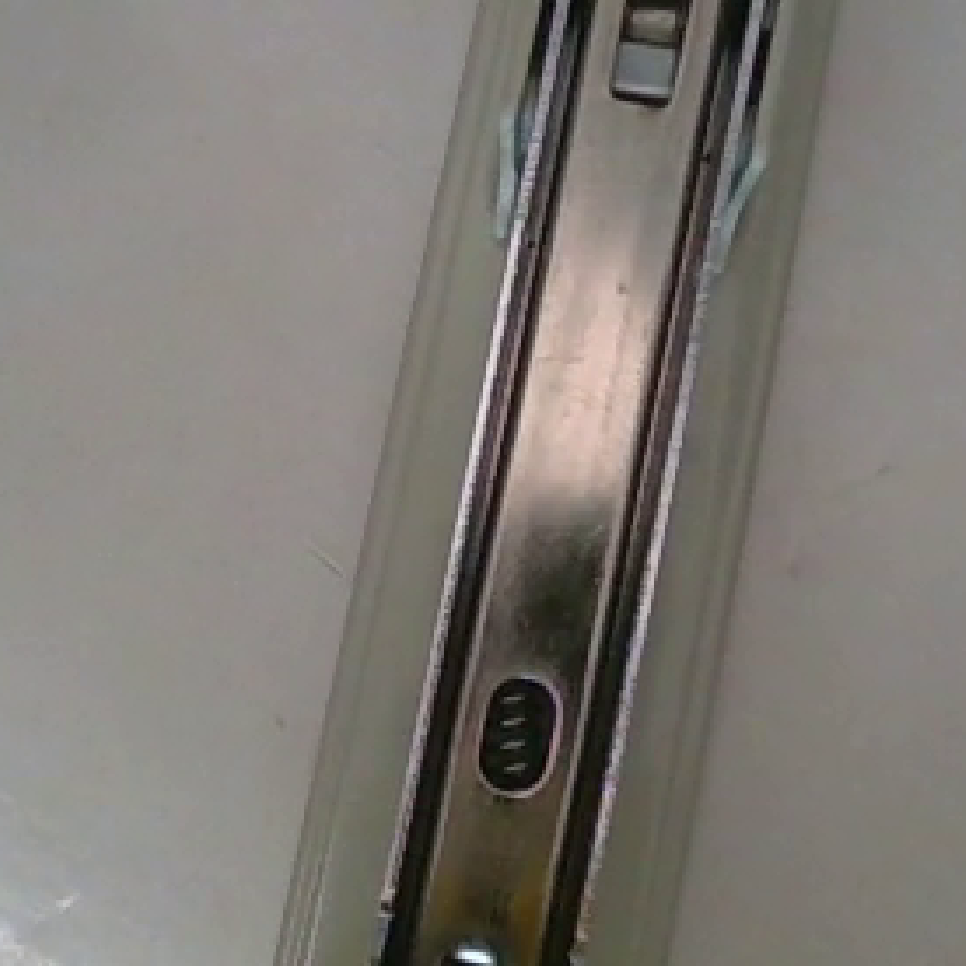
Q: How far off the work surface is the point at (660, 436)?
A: 2.7 centimetres
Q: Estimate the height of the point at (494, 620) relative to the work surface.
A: 2.7 centimetres
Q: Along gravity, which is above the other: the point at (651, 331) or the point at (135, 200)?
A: The point at (651, 331)
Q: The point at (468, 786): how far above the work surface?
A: 2.8 centimetres
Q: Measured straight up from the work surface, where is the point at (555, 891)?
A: 2.9 centimetres
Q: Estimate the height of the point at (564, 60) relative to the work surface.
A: 2.8 centimetres
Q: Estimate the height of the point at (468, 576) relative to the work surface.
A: 2.8 centimetres
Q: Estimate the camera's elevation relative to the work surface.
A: 13.5 centimetres
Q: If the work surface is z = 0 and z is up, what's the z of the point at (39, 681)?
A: 0.0 centimetres
